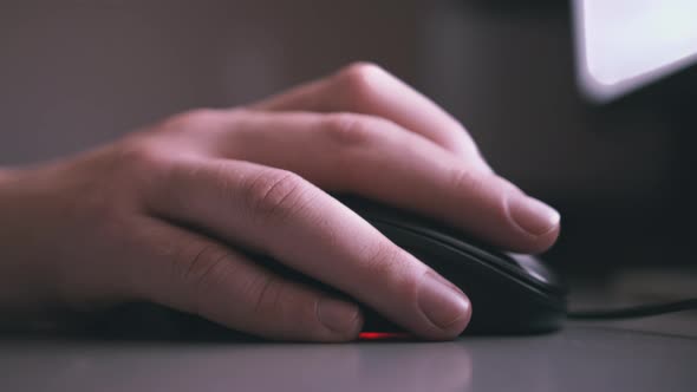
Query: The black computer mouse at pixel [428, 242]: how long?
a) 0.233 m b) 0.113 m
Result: b
